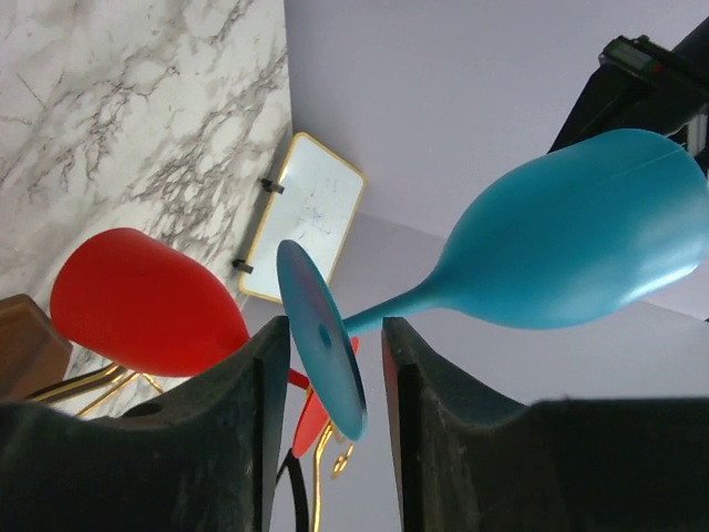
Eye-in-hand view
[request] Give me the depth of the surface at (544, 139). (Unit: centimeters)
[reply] 69.0 cm
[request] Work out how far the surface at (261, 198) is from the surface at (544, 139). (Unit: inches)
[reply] 19.0 in
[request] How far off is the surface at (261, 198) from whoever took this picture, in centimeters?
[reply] 77.7 cm
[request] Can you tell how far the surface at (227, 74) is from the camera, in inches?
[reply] 20.9 in
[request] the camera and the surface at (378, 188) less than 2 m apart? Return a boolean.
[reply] true
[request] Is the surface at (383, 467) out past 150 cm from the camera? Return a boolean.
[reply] false
